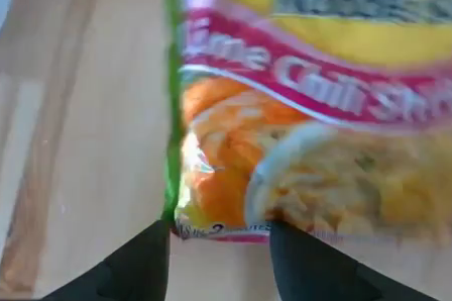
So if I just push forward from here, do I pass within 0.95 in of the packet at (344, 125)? No.
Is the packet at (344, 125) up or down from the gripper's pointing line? The gripper should go up.
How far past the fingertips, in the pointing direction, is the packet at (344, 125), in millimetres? Estimated 11 mm.
